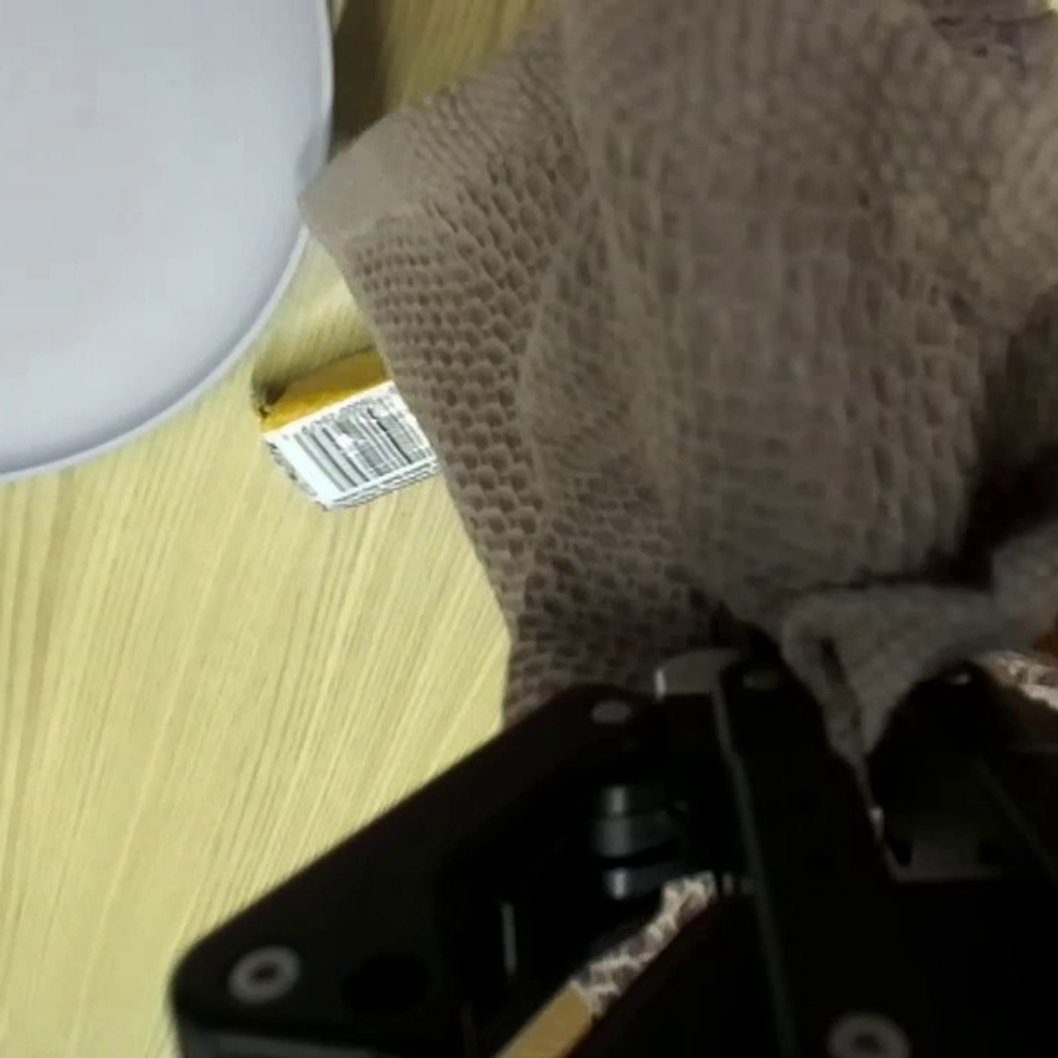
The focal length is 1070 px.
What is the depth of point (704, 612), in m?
0.148
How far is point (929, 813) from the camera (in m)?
0.119
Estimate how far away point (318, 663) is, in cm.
41.5
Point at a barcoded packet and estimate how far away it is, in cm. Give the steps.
Position in the image: (353, 434)
Opposite edges: (311, 372), (375, 499)
Size in the image = sqrt((375 - 311)^2 + (499 - 372)^2) = 142 px
Real size: about 4.2 cm
Depth = focal length * real size / size in the image = 1070 * 4.2 / 142 = 31.6 cm
